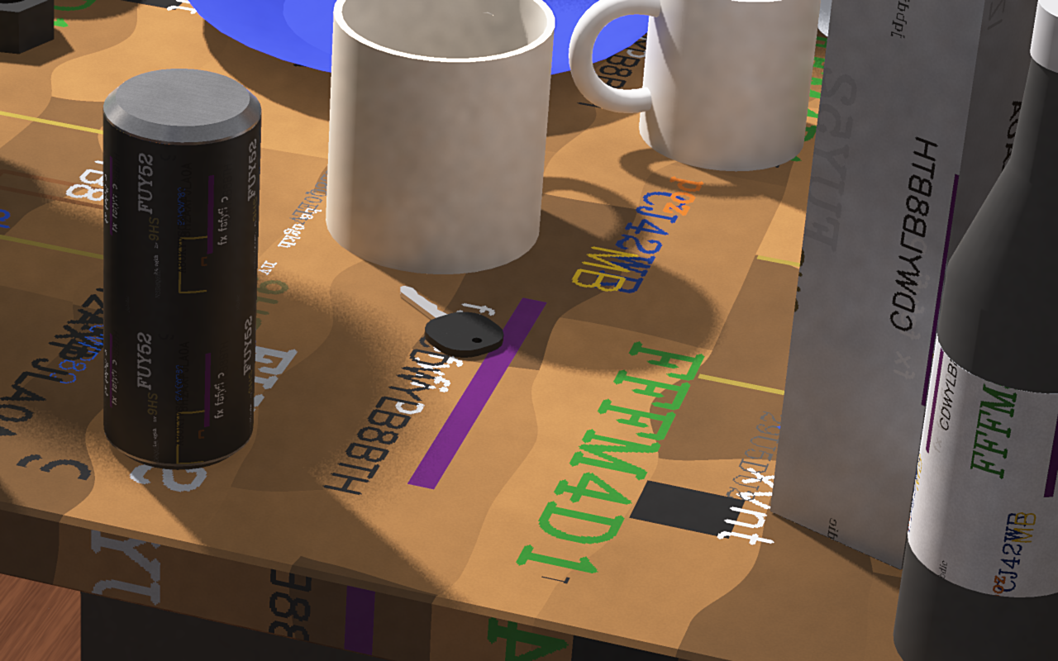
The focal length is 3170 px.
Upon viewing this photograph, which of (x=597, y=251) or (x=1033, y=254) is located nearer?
(x=1033, y=254)

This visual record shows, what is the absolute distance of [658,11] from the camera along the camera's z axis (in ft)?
4.38

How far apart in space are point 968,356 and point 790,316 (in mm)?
267

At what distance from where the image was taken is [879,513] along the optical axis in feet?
3.56

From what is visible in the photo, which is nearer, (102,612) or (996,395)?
(996,395)

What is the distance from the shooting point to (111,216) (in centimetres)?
107.3

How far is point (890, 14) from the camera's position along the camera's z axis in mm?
1006

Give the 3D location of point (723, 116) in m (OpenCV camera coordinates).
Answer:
(0.082, -0.090, 1.336)

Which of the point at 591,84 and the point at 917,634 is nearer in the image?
the point at 917,634

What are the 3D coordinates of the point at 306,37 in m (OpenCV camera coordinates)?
(-0.100, -0.132, 1.429)

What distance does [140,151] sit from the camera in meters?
1.05

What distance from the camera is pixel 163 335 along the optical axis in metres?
1.08

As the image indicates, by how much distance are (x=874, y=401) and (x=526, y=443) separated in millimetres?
141

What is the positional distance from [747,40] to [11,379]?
350 mm

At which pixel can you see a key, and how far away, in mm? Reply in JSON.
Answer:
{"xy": [456, 329], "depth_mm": 1207}

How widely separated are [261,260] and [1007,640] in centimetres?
37.3

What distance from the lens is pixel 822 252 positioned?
41.64 inches

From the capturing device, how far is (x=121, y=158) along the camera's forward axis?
3.469ft
